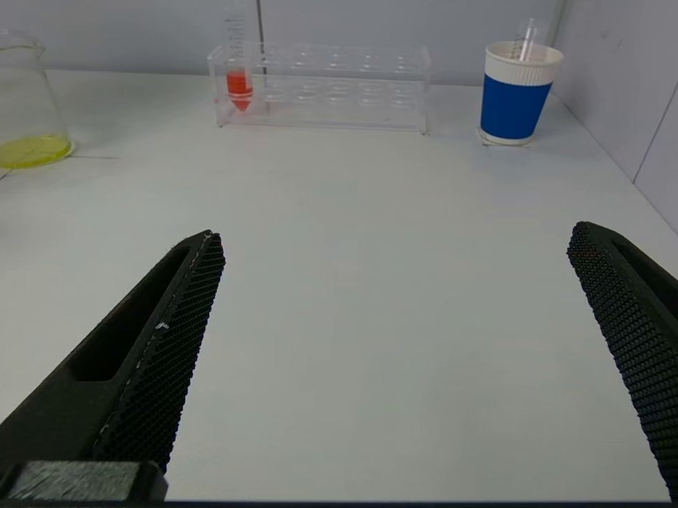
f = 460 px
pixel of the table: (x=357, y=282)
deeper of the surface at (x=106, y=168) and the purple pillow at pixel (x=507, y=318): Not found.
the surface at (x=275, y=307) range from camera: 11.9 inches.
